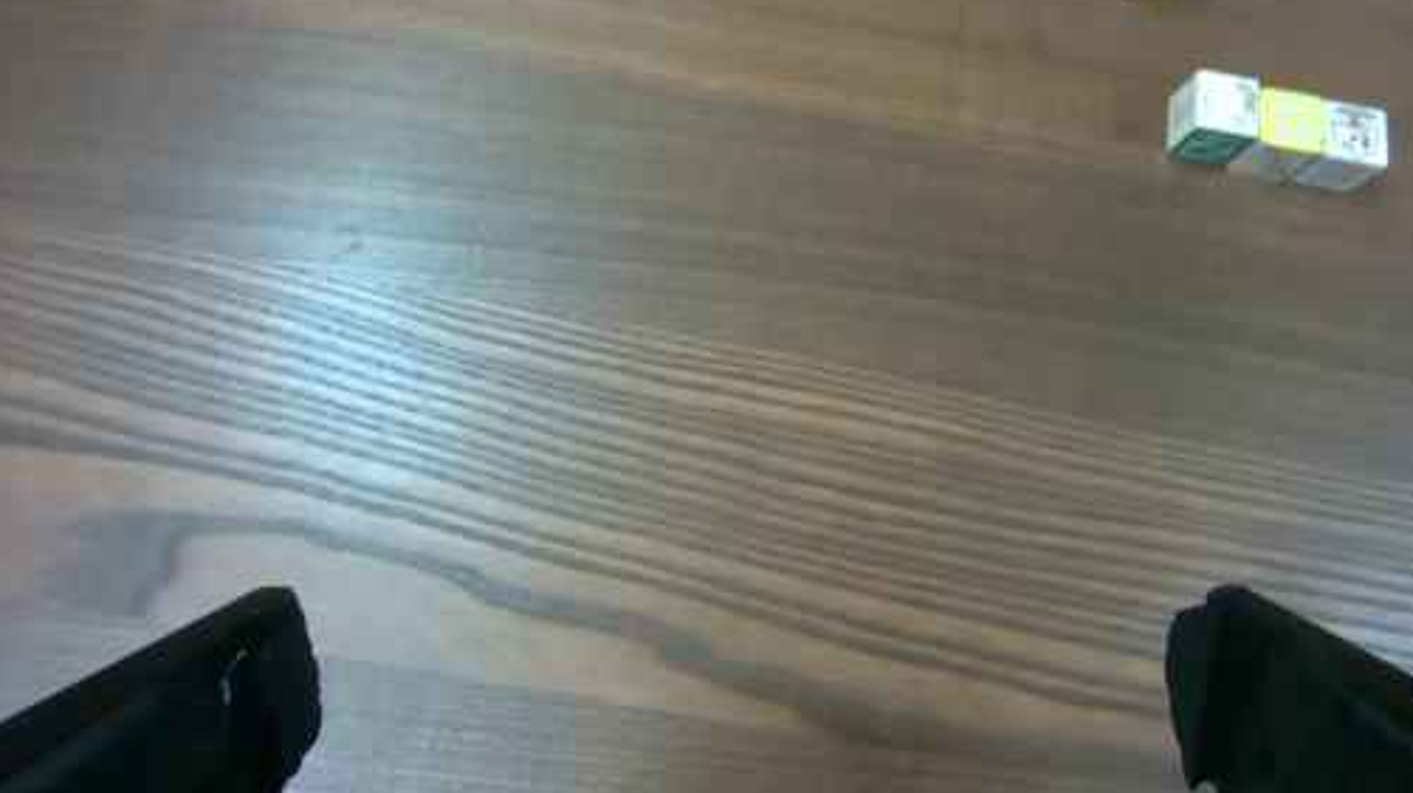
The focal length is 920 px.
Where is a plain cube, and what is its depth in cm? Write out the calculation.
Pixel: (1216, 97)
Edges: (1214, 71), (1214, 162)
Size in pixels = 162 - 71 = 91 px
Real size ≈ 4.2 cm
Distance = focal length · real size / size in pixels = 920 · 4.2 / 91 = 42.5 cm
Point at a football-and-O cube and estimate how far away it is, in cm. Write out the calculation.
Pixel: (1293, 122)
Edges: (1271, 179), (1288, 91)
Size in pixels = √((1288 - 1271)² + (179 - 91)²) = 90 px
Real size ≈ 4.1 cm
Distance = focal length · real size / size in pixels = 920 · 4.1 / 90 = 41.9 cm
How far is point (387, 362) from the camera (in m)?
0.39
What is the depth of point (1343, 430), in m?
0.41
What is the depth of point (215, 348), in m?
0.39
